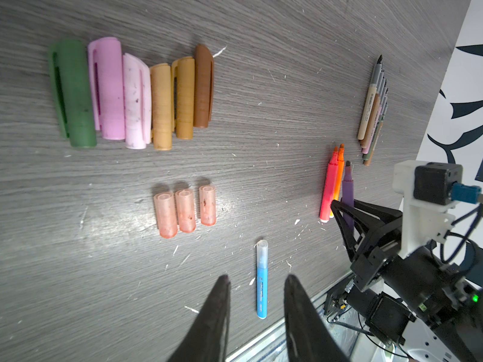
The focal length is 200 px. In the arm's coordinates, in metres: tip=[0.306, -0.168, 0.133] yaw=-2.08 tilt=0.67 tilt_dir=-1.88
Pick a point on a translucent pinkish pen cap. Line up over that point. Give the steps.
Translucent pinkish pen cap: at (165, 207)
Where the gripper would land: (177, 201)
Gap right in the picture: about -0.012 m
Gap up in the picture: about -0.002 m
Picture right, in the arm's axes = (cos(yaw), sin(yaw)) = (cos(-2.08), sin(-2.08)) = (-0.487, -0.873)
Picture up, in the arm's axes = (-sin(yaw), cos(yaw)) = (0.873, -0.487)
Move = gap right * picture right + gap up * picture up = -0.012 * (-0.487, -0.873) + (-0.002) * (0.873, -0.487) = (0.004, 0.011) m
Target = tip + move = (0.306, -0.168) + (0.004, 0.011) = (0.310, -0.157) m
Length of the move = sqrt(0.004^2 + 0.011^2) = 0.012 m
Lined up before moving (within 0.02 m)? 0.012 < 0.02, so yes
